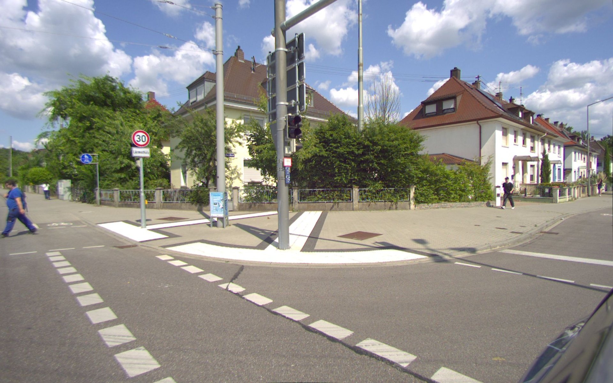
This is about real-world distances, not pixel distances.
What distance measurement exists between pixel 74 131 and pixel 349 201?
838 inches

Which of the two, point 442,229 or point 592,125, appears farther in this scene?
point 592,125

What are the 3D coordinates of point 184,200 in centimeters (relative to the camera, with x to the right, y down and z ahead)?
(-692, 71, 1853)

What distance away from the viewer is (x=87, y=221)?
13691 mm

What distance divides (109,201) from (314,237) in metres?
16.0

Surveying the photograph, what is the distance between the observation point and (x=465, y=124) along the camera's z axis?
26.2 meters

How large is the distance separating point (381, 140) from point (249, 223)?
25.5 feet

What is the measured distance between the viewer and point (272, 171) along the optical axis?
1660 centimetres

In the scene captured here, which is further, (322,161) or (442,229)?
(322,161)

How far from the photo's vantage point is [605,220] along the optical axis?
42.7 ft

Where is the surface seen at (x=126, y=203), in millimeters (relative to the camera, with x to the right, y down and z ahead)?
(-10232, 882, 18443)

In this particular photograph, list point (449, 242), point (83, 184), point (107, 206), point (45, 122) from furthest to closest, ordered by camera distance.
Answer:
point (45, 122) > point (83, 184) > point (107, 206) > point (449, 242)

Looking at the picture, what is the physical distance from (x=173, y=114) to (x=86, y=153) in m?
12.0

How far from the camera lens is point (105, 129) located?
68.7 feet

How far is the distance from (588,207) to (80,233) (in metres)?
25.3

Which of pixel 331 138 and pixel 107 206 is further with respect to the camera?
pixel 107 206

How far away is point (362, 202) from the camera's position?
16518 mm

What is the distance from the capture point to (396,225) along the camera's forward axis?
1120 centimetres

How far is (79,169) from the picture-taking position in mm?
21381

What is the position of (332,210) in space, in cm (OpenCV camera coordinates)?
(154, 111, 1602)

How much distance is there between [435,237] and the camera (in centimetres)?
896

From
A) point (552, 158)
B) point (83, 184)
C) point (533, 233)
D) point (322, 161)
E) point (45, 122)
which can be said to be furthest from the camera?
point (552, 158)

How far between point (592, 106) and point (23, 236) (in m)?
41.8
